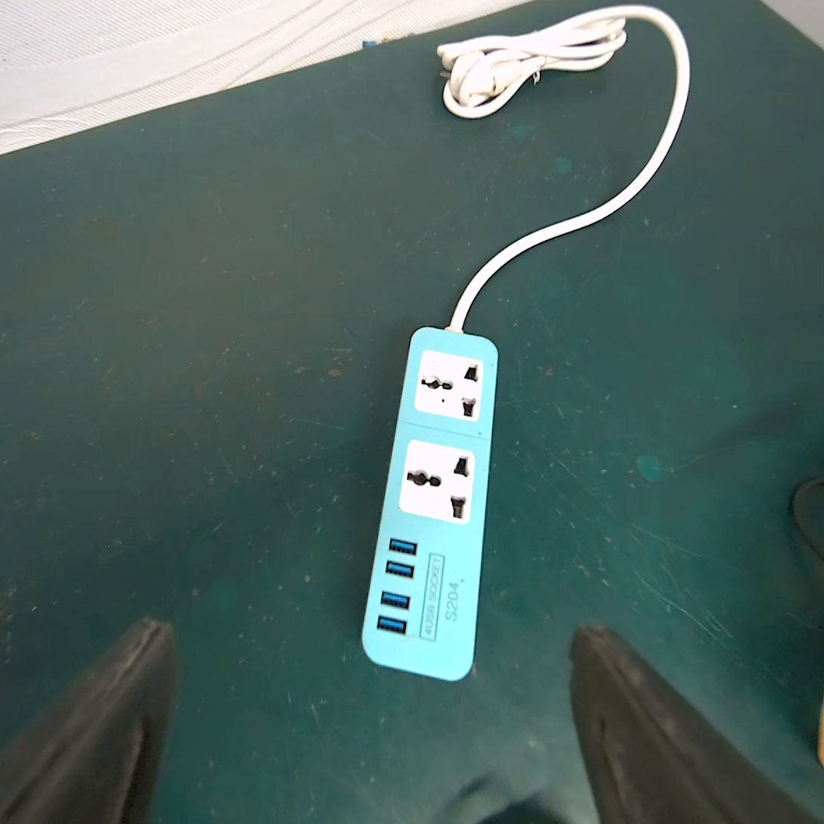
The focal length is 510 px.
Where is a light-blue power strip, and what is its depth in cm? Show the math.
Location: (418, 633)
Edge pixels: (413, 672), (463, 334)
Size in pixels = √((463 − 413)² + (672 − 334)²) = 342 px
True size ≈ 15.8 cm
Distance = focal length × true size ÷ size in pixels = 510 × 15.8 ÷ 342 = 23.6 cm
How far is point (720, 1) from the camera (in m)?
0.472
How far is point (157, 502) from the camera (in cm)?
26.8
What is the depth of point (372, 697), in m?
0.235
